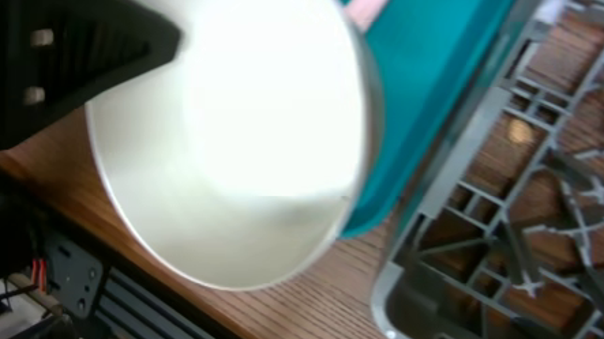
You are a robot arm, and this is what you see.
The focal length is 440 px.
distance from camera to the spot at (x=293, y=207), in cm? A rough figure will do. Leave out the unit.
18
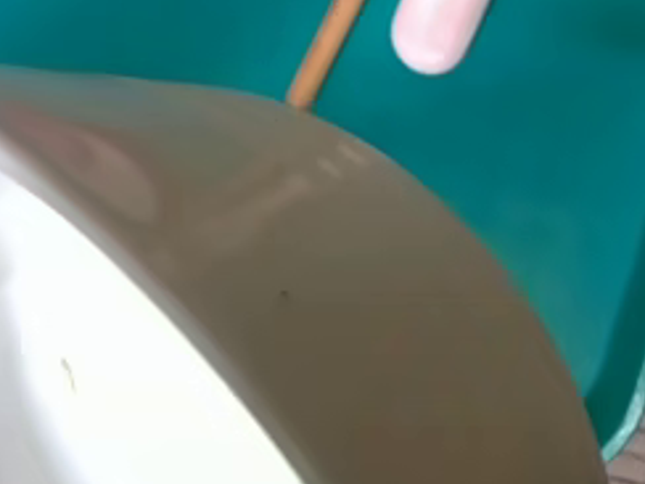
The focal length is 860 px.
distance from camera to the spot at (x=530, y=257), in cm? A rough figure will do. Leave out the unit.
24
